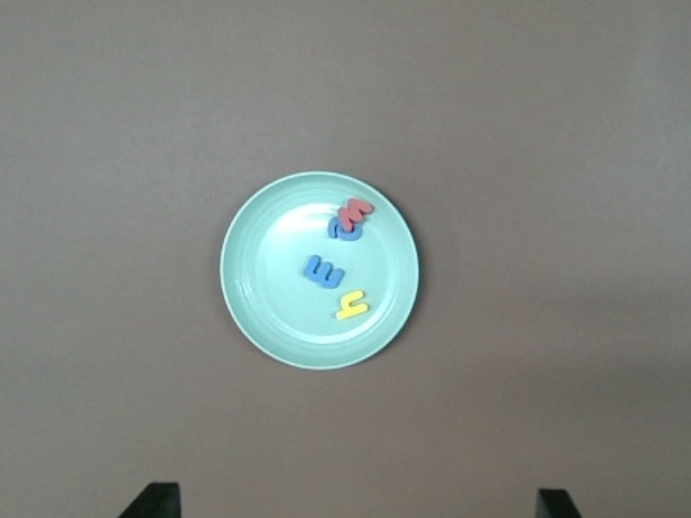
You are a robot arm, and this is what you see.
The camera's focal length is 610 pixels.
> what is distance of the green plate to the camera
about 63.0 cm
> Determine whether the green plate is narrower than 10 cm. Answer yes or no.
no
